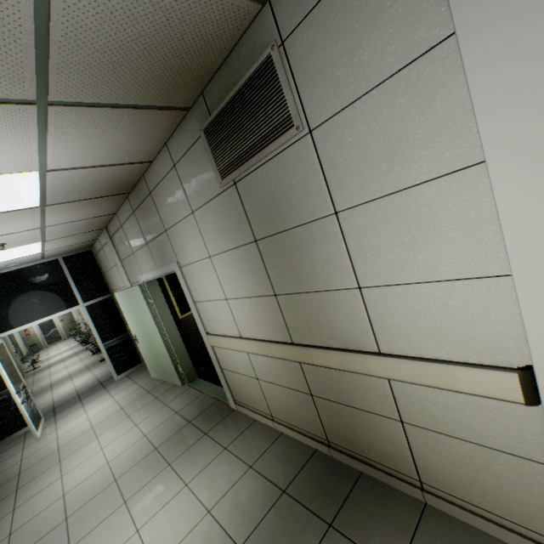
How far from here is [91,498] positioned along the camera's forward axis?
3.09 m

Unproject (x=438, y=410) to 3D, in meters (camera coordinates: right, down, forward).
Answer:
(0.99, 0.82, 1.61)

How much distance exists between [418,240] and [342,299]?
0.64 metres

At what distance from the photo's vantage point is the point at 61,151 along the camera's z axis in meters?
2.17

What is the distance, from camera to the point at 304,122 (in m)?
1.57

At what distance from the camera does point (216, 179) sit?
2.34 metres

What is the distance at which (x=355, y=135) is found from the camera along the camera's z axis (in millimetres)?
1398

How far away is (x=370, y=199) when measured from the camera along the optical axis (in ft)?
4.79

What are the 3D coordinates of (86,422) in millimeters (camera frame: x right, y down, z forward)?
(-3459, 2794, 5066)

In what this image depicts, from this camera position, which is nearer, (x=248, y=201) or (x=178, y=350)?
(x=248, y=201)

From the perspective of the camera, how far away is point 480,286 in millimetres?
1243

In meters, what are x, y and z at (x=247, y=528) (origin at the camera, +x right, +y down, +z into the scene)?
(-0.19, 2.04, 2.16)

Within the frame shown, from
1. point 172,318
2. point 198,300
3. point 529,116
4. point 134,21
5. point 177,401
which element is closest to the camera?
point 529,116

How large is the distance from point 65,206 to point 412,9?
3867mm

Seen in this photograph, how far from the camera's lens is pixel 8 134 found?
1.76m

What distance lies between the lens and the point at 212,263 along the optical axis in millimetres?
2877

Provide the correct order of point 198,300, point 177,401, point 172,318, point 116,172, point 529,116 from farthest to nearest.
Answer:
point 172,318
point 177,401
point 198,300
point 116,172
point 529,116

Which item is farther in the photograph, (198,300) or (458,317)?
(198,300)

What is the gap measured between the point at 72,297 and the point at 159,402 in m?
3.58

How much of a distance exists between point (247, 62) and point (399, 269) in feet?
5.13

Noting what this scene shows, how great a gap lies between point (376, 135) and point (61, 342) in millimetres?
22594

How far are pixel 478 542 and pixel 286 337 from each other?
1.70 metres

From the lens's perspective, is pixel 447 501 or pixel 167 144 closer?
pixel 447 501
